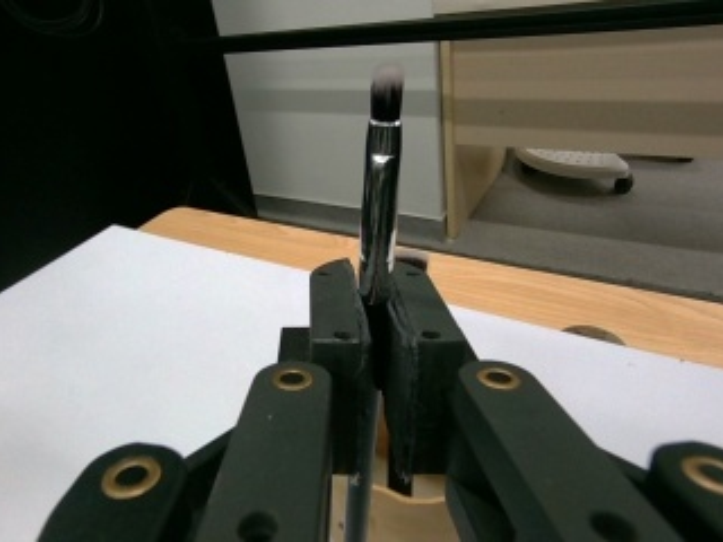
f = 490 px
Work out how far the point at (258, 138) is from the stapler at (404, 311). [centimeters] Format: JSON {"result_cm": null}
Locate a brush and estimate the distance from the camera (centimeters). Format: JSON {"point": [382, 170], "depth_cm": 8.6}
